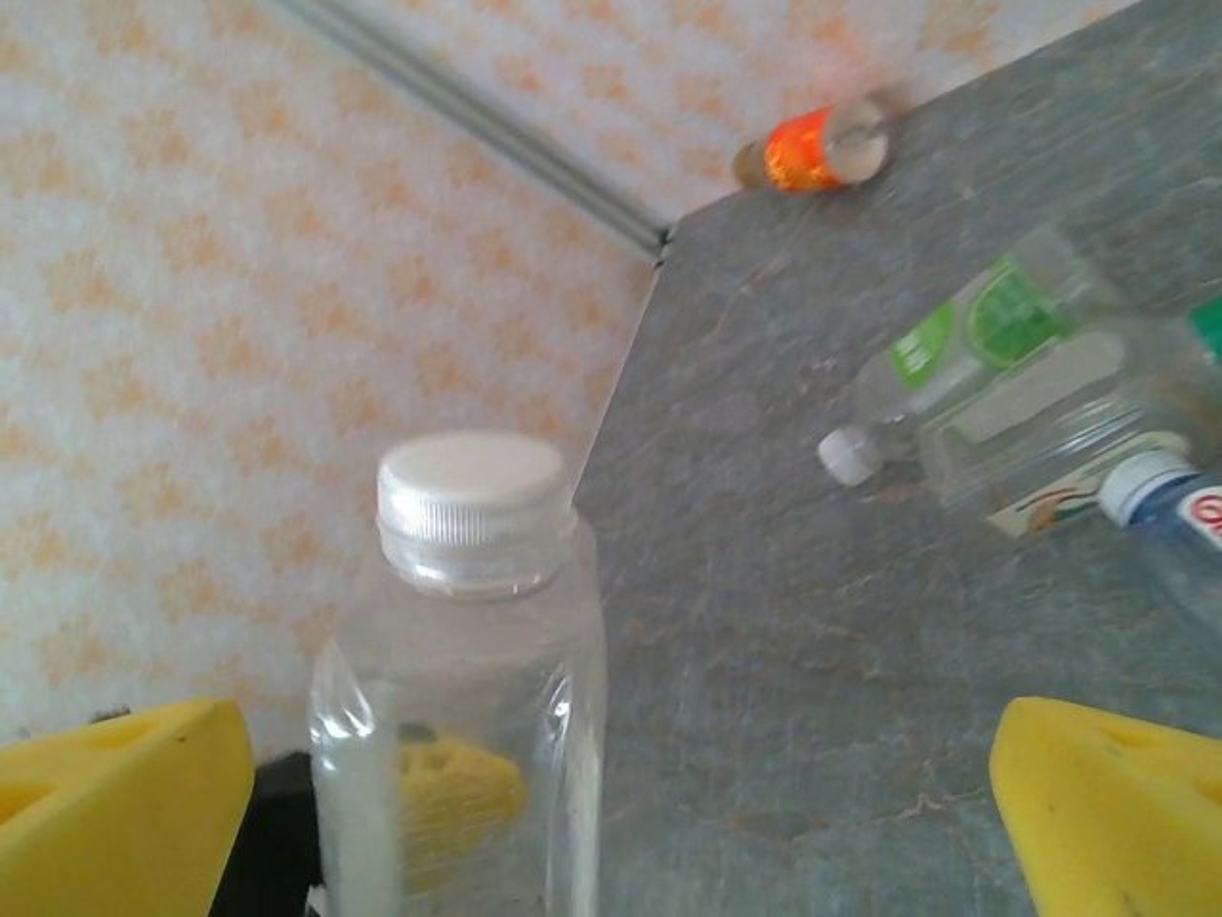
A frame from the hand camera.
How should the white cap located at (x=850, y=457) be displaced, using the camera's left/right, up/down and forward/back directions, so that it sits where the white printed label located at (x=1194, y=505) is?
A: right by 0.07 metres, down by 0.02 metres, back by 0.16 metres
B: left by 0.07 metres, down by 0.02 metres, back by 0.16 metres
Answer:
A
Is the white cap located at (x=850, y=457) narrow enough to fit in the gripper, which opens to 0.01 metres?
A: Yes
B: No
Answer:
B
